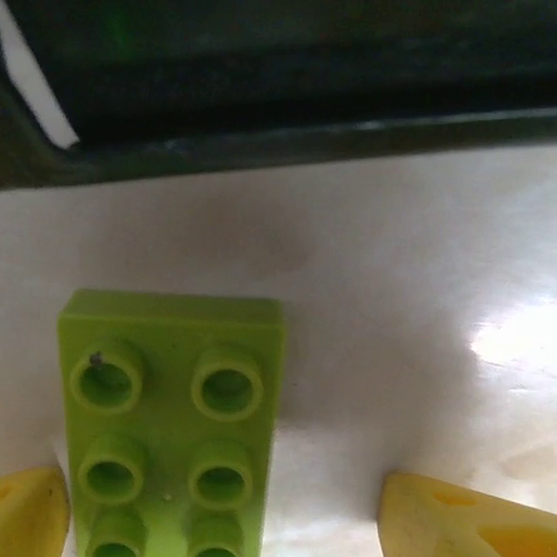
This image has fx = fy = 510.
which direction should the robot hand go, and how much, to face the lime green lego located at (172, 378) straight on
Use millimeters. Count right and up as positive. -7, 32
